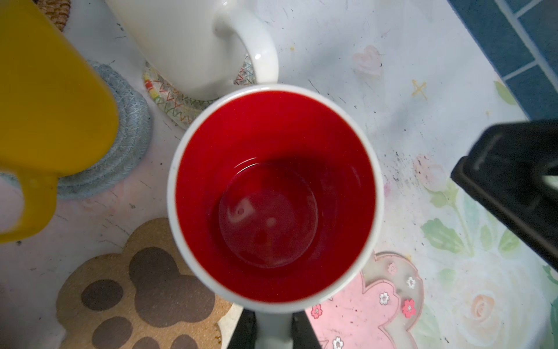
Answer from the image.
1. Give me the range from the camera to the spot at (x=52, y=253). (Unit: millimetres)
Somewhere near 141 mm.
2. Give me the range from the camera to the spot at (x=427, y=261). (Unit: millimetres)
Somewhere near 196 mm.
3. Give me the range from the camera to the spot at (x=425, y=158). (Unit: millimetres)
Somewhere near 211 mm.
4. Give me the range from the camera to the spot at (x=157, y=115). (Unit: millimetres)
Somewhere near 167 mm.
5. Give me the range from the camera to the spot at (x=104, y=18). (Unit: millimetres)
Somewhere near 169 mm.
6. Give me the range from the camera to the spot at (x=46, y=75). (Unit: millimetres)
Somewhere near 88 mm.
